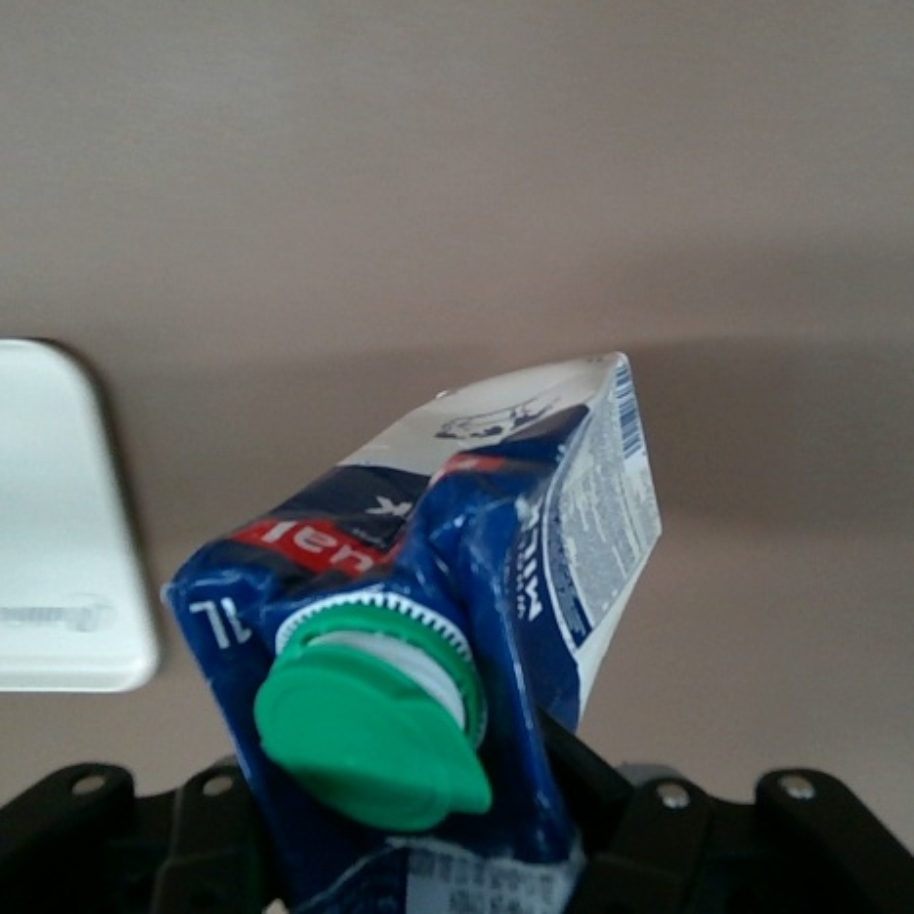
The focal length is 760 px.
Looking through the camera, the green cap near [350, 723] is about 10 cm away.
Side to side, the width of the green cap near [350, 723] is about 3 cm.
